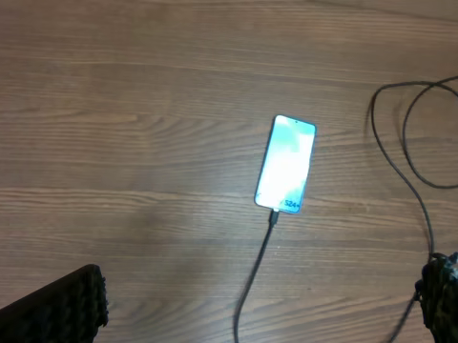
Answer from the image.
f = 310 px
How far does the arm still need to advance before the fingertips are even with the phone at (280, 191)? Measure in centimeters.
37
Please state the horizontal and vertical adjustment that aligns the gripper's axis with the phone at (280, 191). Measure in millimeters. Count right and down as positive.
41, 180
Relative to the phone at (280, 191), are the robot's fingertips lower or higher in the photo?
lower
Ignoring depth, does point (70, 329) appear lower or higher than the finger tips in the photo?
lower
